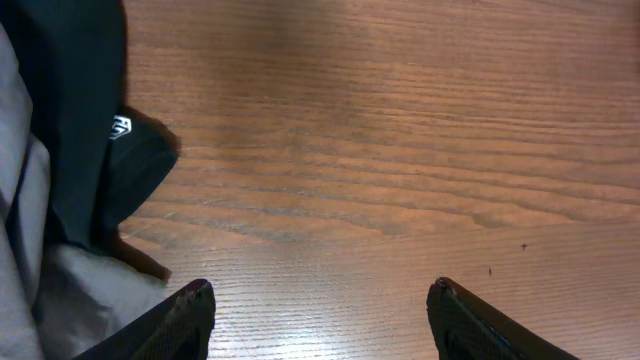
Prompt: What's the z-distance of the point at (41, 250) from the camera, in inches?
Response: The camera is 6.9 inches from the point at (41, 250).

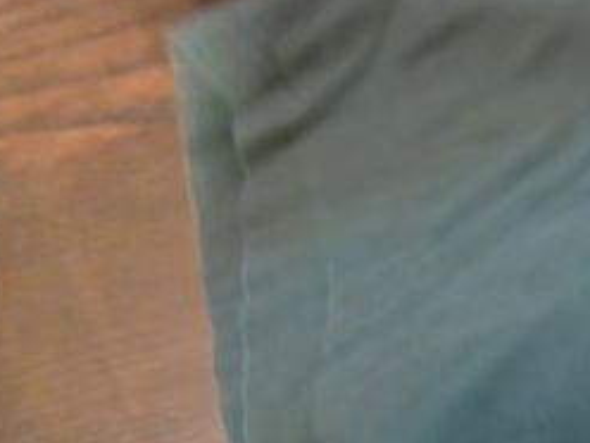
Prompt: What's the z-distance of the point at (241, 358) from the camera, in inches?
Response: The camera is 11.2 inches from the point at (241, 358).

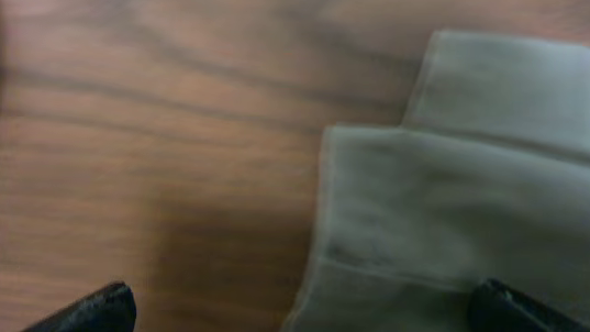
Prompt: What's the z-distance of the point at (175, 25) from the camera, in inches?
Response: The camera is 5.9 inches from the point at (175, 25).

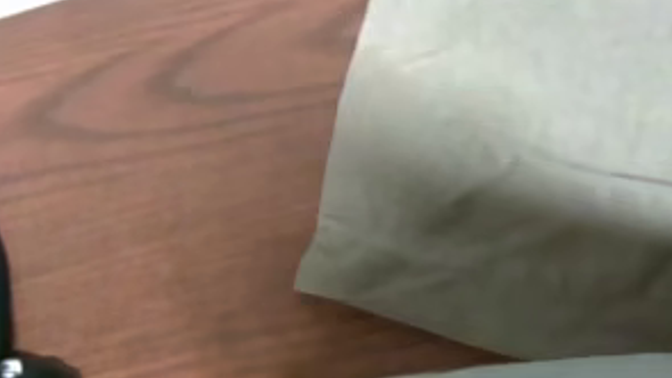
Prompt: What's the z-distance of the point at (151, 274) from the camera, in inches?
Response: The camera is 16.6 inches from the point at (151, 274).

